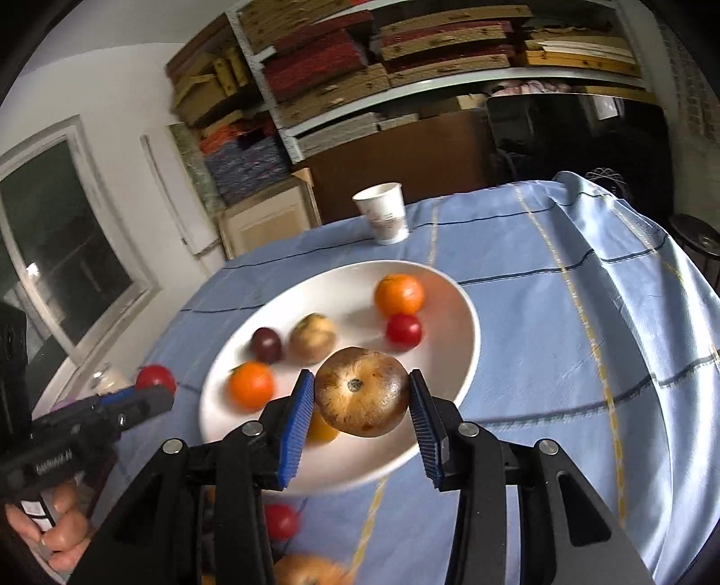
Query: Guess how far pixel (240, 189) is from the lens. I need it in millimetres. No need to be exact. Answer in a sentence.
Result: It's 1455 mm away.
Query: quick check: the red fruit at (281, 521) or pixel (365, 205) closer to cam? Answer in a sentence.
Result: That would be the red fruit at (281, 521).
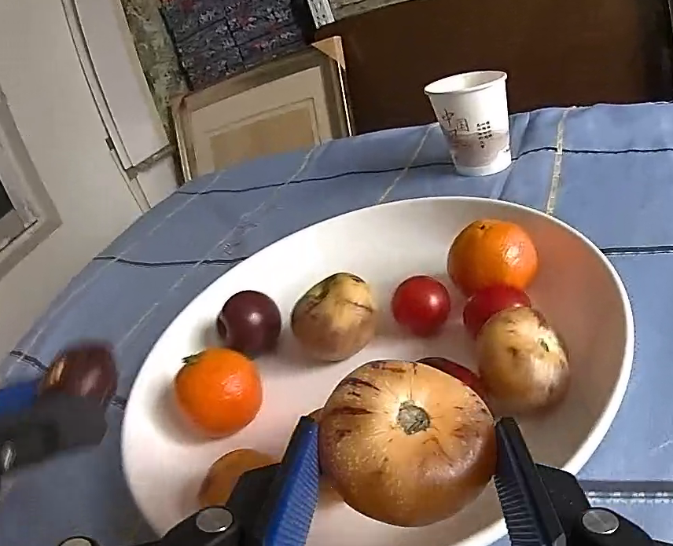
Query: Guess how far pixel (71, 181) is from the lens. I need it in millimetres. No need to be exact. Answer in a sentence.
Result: It's 1337 mm away.
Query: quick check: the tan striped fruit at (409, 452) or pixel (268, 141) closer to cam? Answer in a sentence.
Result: That would be the tan striped fruit at (409, 452).
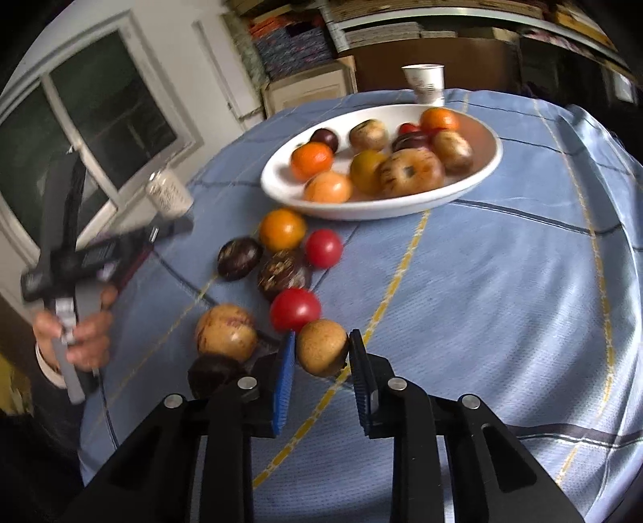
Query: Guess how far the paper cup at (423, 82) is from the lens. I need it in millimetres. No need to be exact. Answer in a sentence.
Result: It's 313 mm away.
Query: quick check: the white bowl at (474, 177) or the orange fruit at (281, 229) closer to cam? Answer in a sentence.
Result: That would be the white bowl.
